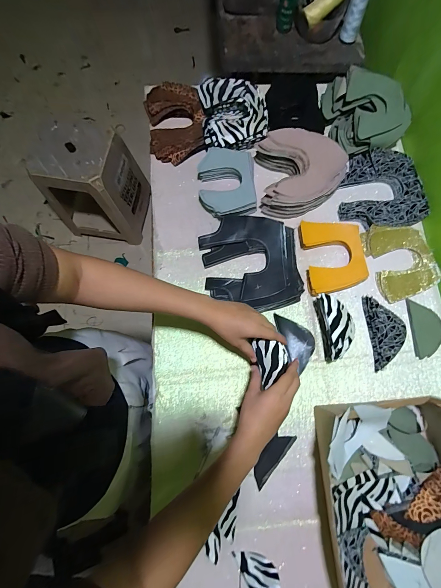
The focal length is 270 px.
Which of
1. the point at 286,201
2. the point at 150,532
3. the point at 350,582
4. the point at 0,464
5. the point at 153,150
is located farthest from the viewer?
the point at 153,150

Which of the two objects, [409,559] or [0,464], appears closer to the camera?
[0,464]

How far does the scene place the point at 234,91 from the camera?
0.623 metres

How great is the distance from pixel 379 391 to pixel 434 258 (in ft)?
1.007

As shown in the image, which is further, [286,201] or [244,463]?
[286,201]

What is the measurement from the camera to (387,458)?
0.400 meters

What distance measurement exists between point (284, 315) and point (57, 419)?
0.405 metres

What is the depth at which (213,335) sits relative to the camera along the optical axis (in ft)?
1.725

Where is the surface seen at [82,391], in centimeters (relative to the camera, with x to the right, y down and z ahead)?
(-16.3, 11.8, 33.1)

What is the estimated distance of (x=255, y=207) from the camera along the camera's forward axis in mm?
579

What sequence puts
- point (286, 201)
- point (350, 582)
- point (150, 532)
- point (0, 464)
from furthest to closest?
point (286, 201) > point (350, 582) > point (150, 532) > point (0, 464)

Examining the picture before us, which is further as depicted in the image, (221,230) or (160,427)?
(221,230)

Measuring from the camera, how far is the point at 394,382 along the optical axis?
0.481 m

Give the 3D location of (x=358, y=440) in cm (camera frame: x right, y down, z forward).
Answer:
(23.7, 25.0, 41.9)

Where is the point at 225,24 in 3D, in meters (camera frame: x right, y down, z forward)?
(0.022, -0.706, 0.752)

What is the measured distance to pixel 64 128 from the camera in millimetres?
1094

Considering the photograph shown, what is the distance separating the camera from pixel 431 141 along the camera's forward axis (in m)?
0.548

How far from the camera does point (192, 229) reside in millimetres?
600

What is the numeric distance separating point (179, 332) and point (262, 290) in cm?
18.5

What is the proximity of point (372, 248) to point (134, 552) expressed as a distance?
63.8cm

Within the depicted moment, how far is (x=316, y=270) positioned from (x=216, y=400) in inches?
12.86

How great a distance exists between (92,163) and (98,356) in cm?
89.5

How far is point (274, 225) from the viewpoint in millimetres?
546
